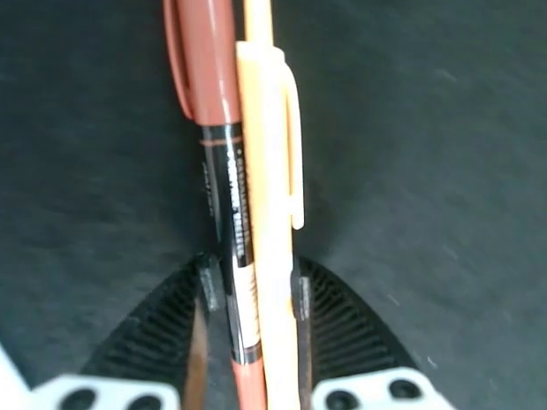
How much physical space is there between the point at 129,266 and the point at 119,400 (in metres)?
0.08

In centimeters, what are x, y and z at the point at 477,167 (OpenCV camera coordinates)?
(7.3, -1.3, 14.4)

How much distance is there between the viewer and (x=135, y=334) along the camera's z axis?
3.67 inches

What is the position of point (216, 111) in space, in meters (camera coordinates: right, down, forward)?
(-0.015, -0.025, 0.105)

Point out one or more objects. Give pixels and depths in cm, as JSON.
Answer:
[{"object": "black table", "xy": [450, 128], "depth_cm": 13.8}, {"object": "brown pen", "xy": [207, 84], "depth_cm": 10.2}, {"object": "orange pen", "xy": [271, 155], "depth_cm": 11.0}]

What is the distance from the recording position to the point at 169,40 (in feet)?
0.36

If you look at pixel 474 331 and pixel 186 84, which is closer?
pixel 186 84

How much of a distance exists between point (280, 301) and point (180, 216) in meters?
0.05

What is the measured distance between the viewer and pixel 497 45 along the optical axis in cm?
13.0

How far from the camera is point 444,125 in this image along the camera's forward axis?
13.8cm

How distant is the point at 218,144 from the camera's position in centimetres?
10.9

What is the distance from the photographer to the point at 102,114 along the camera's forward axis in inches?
5.02

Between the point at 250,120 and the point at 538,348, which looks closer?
the point at 250,120

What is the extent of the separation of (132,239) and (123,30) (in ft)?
0.22

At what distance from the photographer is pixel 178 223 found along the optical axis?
14.2cm

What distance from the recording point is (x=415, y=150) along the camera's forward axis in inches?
5.49

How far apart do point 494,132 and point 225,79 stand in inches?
3.80
